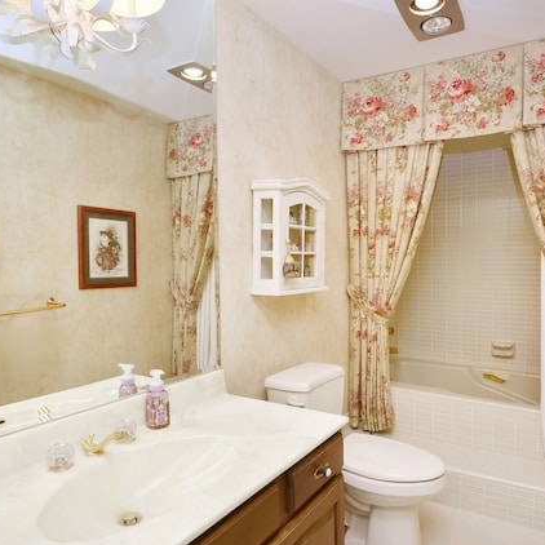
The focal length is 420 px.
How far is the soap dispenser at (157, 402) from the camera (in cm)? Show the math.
Opposite edges: (157, 369), (157, 429)
Physical size ≈ 17.9 cm
Size in pixels = 429 - 369 = 60 px
Depth = focal length × physical size / size in pixels = 420 × 17.9 / 60 = 125.3 cm
